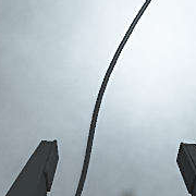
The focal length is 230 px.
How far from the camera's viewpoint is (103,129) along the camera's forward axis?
21.2 cm

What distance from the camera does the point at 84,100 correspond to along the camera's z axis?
0.216m

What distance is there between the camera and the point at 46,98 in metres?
0.214

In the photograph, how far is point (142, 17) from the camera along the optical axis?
0.234m

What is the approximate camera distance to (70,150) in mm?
207

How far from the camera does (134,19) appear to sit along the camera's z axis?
228mm

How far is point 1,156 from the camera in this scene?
0.667 ft
